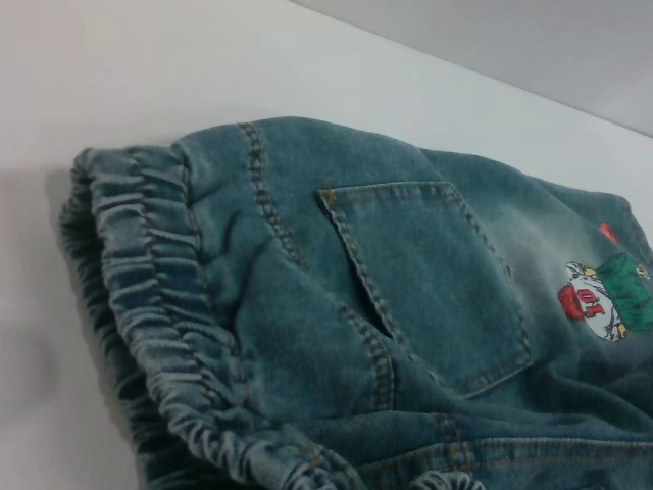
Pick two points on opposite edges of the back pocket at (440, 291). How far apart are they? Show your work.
Real size ≈ 11.7 cm
Endpoints: (392, 183), (484, 389)
Apparent size = √((484 - 392)² + (389 - 183)²) = 226 px
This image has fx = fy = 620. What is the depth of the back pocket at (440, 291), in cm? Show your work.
Depth = focal length × real size / apparent size = 620 × 11.7 / 226 = 32.1 cm
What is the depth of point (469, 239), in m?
0.362
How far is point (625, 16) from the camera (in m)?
0.507
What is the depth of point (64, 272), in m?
0.220
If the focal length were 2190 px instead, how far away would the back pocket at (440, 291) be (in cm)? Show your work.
Depth = focal length × real size / apparent size = 2190 × 11.7 / 226 = 113.4 cm
